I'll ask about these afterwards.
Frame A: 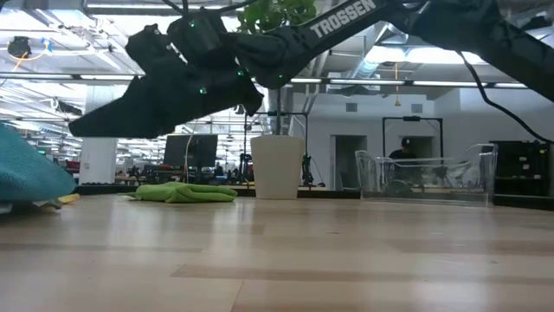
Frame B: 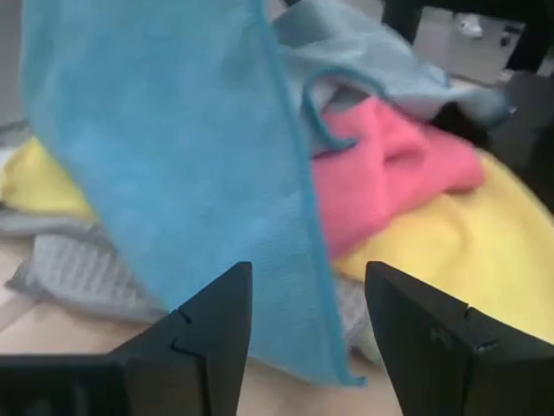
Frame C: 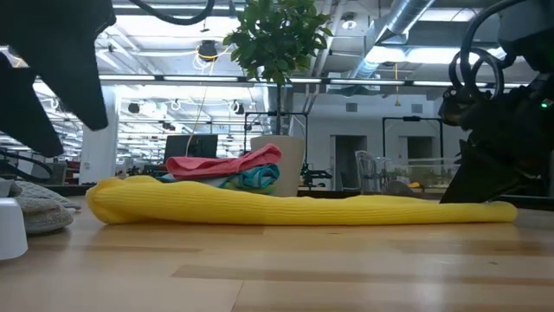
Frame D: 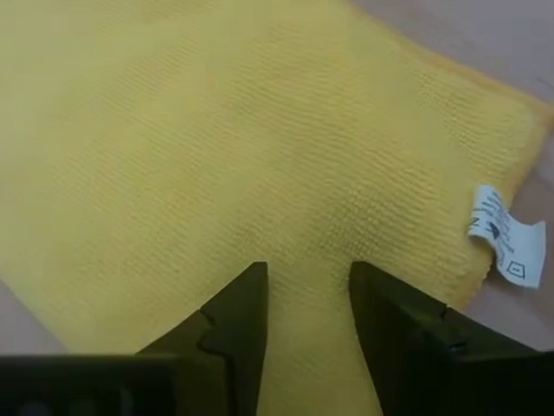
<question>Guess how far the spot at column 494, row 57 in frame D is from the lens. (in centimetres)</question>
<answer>13.4 centimeters</answer>
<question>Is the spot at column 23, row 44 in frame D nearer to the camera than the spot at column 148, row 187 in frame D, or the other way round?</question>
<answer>the spot at column 148, row 187 in frame D</answer>
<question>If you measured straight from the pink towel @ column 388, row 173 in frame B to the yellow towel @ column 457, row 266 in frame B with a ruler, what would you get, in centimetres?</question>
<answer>5.9 centimeters</answer>
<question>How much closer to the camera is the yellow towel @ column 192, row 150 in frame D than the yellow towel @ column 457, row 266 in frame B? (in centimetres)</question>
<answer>6.2 centimeters</answer>
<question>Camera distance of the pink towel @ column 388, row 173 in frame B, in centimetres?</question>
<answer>19.0 centimeters</answer>
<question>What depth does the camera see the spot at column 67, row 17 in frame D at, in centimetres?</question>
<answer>16.5 centimeters</answer>
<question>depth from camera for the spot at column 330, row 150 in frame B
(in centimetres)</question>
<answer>18.3 centimeters</answer>
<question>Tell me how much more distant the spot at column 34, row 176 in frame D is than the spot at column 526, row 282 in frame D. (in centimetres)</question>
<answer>3.6 centimeters</answer>
